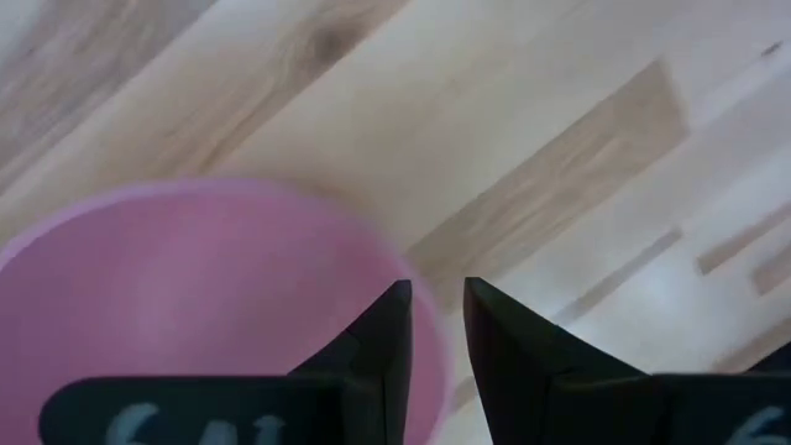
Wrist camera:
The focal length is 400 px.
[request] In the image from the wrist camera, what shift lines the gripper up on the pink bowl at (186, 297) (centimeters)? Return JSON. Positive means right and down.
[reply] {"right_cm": -11.0, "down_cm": 3.9}
